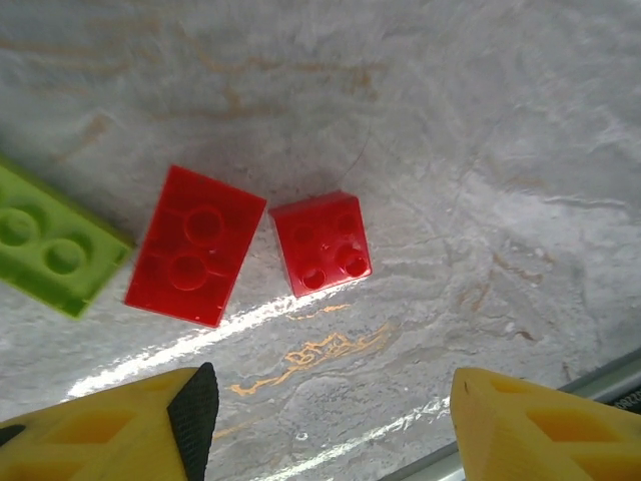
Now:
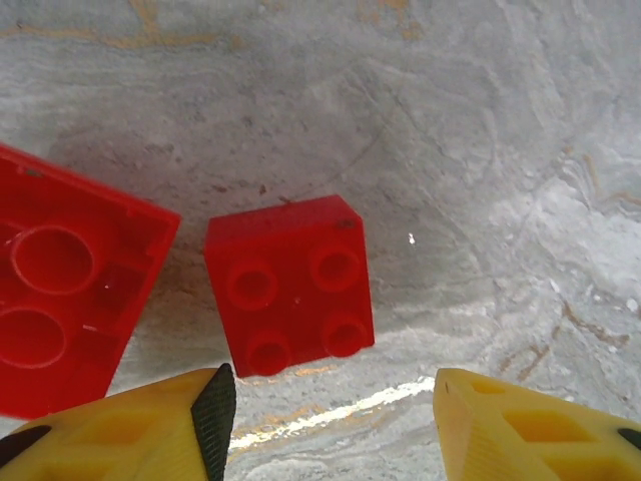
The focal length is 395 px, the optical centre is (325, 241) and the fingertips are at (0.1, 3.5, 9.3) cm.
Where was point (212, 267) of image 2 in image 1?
[280, 231]
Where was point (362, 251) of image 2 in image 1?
[360, 215]
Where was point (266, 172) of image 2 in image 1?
[299, 180]
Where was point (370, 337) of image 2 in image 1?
[370, 266]
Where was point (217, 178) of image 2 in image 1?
[272, 185]
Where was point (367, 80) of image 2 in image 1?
[352, 124]
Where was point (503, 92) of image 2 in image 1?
[430, 123]
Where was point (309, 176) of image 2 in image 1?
[323, 181]
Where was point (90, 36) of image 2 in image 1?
[204, 114]
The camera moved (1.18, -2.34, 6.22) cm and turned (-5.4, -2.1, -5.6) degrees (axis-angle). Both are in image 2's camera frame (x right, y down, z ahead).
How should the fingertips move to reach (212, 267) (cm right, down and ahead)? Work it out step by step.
Match in image 1: (280, 231)
Lens distortion: small
With the camera's turn undone = (280, 231) rotated by (5.4, 2.1, 5.6) degrees = (297, 190)
Disparity in x = 297 - 212 = 85 px
Pixels from centre = 297 - 325 = -28 px
Depth = (focal length · move right - pixels from centre · move ahead) / disparity = (395 · 1.18 - (-28) · 6.22) / 85 = (466.1 - (-174.16)) / 85 = 640.26 / 85 = 7.5 cm
Right of the camera = (x - centre x) · depth / focal length = (212 - 325) · 7.5 / 395 = -2.1 cm
Down from the camera = (y - centre y) · depth / focal length = (267 - 241) · 7.5 / 395 = 0.5 cm
Offset = (right, down, depth) - fingertips = (-2.1, 0.5, 7.5) - (0.1, 3.5, 9.3) = (-2.2, -3.0, -1.8) cm
Would the fingertips close on that exact spot? no
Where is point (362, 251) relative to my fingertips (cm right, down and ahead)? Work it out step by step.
Match in image 1: (360, 215)
Lens distortion: small
With the camera's turn undone = (360, 215) rotated by (5.4, 2.1, 5.6) degrees = (379, 181)
Disparity in y = 181 - 251 = -70 px
Pixels from centre = 181 - 241 = -60 px
Depth = (focal length · move down - pixels from centre · move ahead) / disparity = (395 · (-2.34) - (-60) · 6.22) / (-70) = (-924.3 - (-373.2)) / (-70) = -551.1 / (-70) = 7.9 cm
Right of the camera = (x - centre x) · depth / focal length = (362 - 325) · 7.9 / 395 = 0.7 cm
Down from the camera = (y - centre y) · depth / focal length = (251 - 241) · 7.9 / 395 = 0.2 cm
Offset = (right, down, depth) - fingertips = (0.7, 0.2, 7.9) - (0.1, 3.5, 9.3) = (0.6, -3.3, -1.4) cm
Would the fingertips close on that exact spot? no
